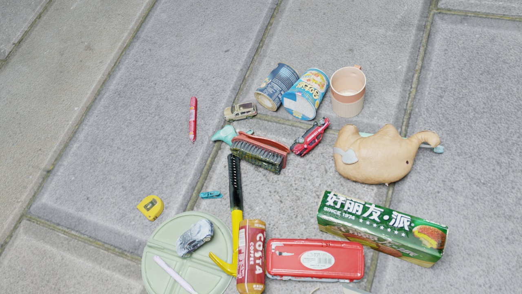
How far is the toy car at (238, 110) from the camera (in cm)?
100.2
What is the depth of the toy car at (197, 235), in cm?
82.3
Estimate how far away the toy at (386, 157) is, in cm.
83.8
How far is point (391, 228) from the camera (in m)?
0.73
